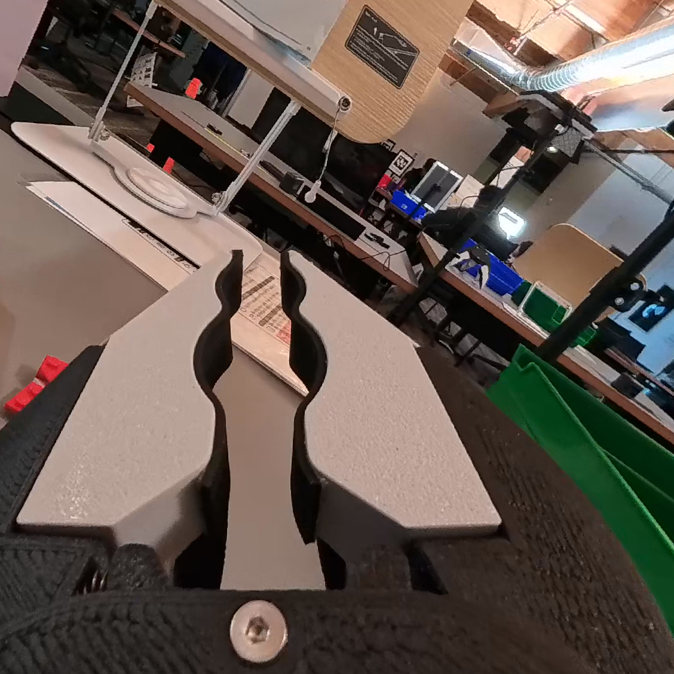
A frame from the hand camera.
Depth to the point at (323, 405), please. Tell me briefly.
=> 8.4 centimetres from the camera.
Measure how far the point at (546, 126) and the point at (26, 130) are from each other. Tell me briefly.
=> Roughly 150.0 centimetres.
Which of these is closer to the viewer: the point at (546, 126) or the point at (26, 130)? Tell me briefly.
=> Closer: the point at (26, 130)
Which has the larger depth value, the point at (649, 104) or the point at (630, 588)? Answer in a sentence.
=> It would be the point at (649, 104).
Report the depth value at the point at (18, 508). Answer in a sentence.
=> The point at (18, 508) sits about 6.2 centimetres away.
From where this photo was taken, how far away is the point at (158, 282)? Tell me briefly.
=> 30.9 centimetres or so.
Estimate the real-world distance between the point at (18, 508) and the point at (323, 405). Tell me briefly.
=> 4.8 centimetres
